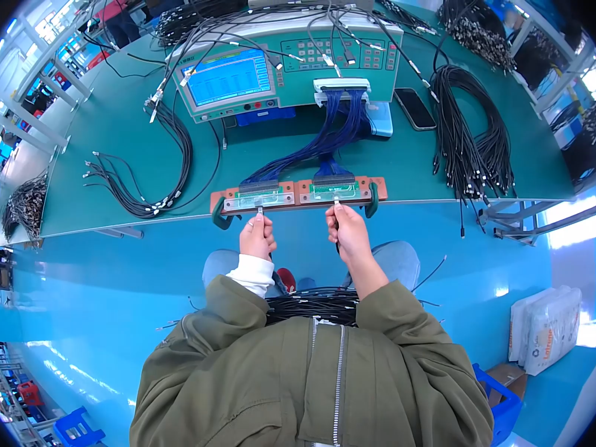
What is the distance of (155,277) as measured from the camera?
4.344 feet

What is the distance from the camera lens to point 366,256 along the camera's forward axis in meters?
0.375

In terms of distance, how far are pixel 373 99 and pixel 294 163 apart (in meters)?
0.217

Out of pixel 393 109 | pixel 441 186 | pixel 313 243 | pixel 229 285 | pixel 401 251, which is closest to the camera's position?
pixel 229 285

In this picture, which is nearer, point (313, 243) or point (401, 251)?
point (401, 251)

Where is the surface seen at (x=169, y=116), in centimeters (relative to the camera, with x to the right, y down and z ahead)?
(-36.7, -30.9, 52.9)

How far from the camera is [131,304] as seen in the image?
4.442 feet

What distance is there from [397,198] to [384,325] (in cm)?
25.7

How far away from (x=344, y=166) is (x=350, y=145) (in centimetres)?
6.2

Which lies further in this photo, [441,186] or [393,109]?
[393,109]

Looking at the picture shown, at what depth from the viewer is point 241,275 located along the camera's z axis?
384 mm

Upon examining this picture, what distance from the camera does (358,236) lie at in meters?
0.381

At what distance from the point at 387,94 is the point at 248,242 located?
0.407 metres

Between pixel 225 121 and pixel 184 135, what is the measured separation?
11.7cm

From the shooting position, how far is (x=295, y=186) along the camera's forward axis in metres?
0.449

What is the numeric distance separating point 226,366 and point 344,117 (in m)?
0.431

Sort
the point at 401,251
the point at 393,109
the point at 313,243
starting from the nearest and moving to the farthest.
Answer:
the point at 393,109 < the point at 401,251 < the point at 313,243

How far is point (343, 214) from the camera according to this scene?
41.3cm

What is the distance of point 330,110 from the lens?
35.9cm

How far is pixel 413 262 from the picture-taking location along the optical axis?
0.564m

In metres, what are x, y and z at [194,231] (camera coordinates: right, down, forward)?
(-0.583, 0.042, 1.200)

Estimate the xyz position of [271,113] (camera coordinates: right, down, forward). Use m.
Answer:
(-0.061, -0.258, 0.490)

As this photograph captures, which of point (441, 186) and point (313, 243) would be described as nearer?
point (441, 186)
